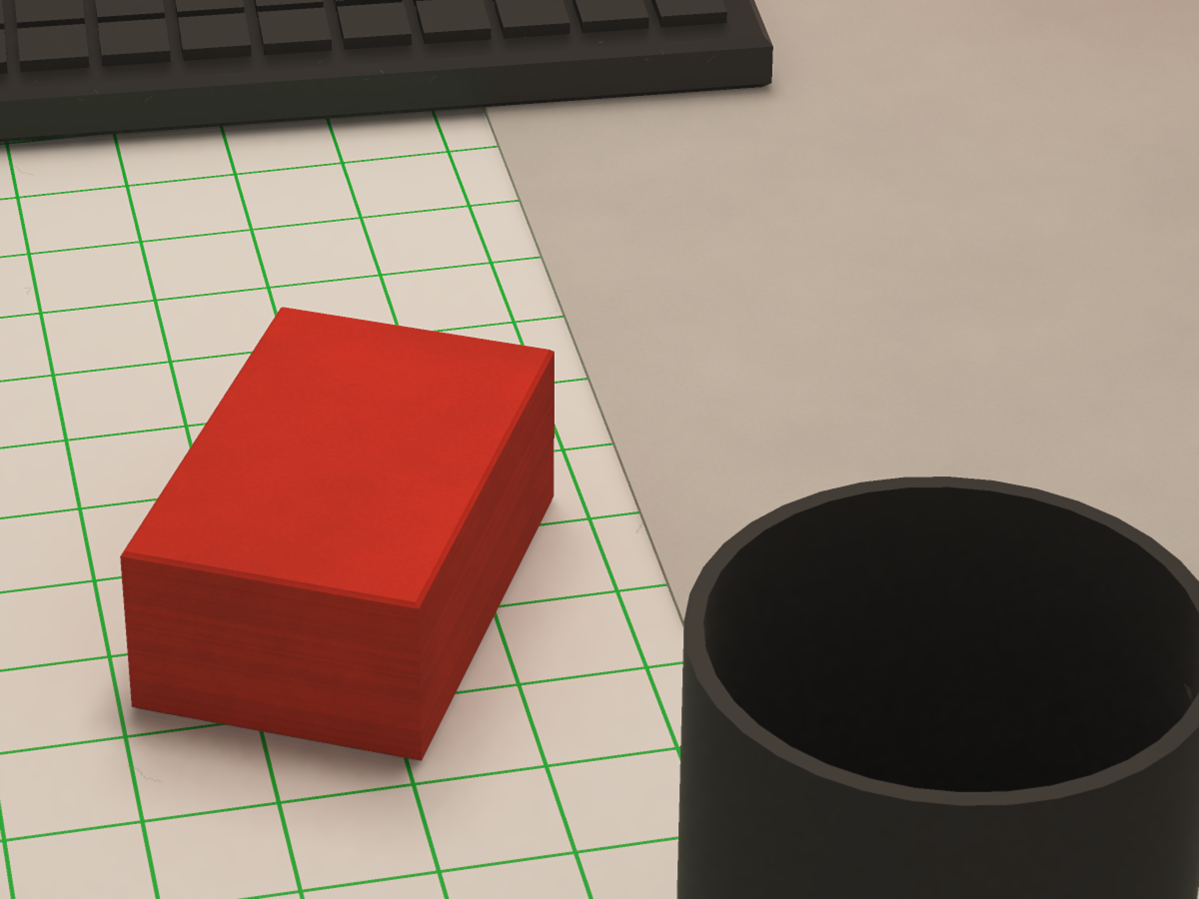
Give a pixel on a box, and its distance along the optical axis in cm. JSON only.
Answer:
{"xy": [342, 532], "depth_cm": 72.0}

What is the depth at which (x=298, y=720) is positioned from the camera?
0.725 meters

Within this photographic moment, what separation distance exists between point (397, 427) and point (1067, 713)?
0.164 metres

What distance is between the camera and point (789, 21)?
0.959m

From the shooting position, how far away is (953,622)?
0.643 metres

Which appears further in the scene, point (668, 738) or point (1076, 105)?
point (1076, 105)

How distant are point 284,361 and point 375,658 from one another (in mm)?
82

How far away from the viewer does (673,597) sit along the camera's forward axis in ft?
2.506

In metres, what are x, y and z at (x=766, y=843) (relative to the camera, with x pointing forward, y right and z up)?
(0.582, 0.025, -0.059)

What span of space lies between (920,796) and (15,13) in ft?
1.442

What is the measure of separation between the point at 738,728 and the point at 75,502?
0.252m

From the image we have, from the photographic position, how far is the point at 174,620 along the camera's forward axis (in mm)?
720

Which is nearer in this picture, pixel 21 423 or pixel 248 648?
pixel 248 648

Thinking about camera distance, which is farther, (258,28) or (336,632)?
(258,28)

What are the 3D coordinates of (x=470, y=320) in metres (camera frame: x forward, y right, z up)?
(0.849, -0.028, 0.028)

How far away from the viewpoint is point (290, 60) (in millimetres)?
912

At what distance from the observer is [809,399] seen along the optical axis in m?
0.821

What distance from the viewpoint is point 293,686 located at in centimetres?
72.1
